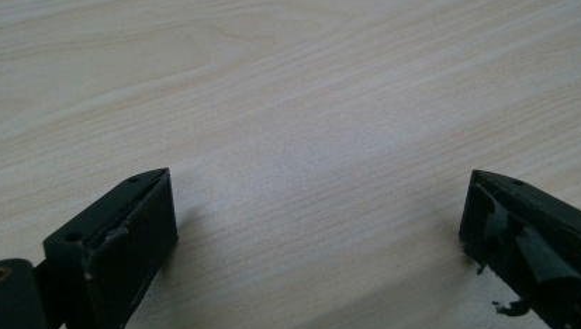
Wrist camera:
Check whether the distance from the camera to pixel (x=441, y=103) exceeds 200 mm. No.
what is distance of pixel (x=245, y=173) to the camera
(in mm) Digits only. 108
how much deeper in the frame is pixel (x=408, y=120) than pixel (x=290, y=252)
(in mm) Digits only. 21
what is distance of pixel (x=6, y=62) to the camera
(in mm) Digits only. 133
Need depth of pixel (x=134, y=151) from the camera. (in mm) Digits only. 113
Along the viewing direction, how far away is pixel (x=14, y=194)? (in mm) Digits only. 106
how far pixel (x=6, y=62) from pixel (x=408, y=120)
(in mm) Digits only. 173
